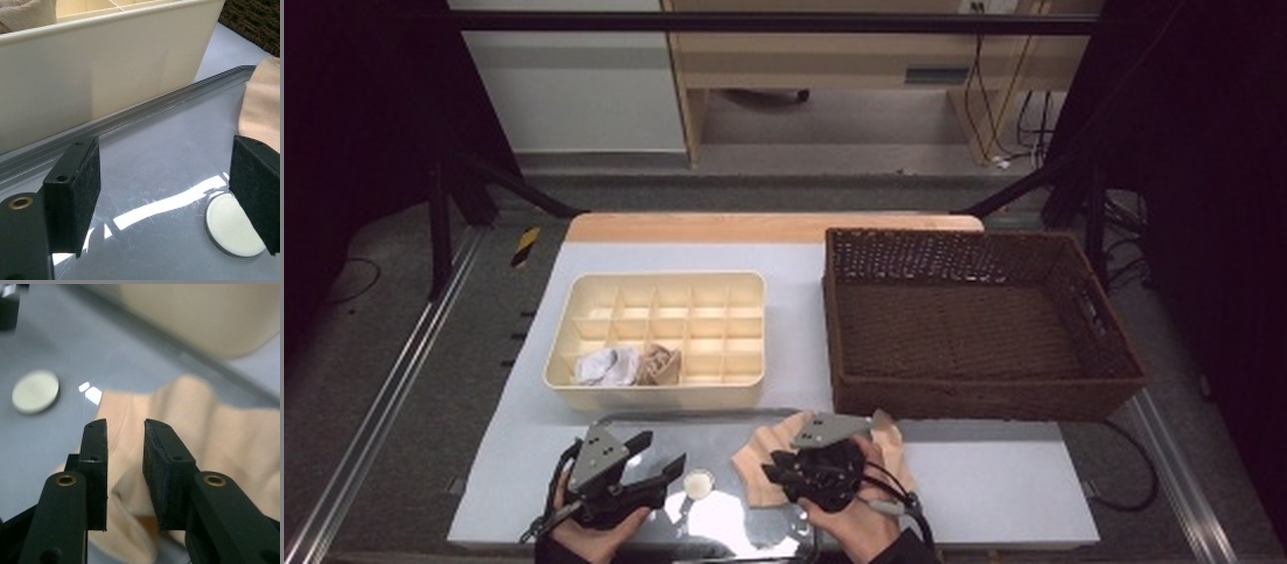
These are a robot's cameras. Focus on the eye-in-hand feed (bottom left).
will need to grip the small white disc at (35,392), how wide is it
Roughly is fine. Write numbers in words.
Four centimetres.

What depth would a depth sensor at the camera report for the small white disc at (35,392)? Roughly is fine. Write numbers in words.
Eighteen centimetres.

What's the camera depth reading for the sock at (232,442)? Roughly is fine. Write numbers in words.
Eleven centimetres.

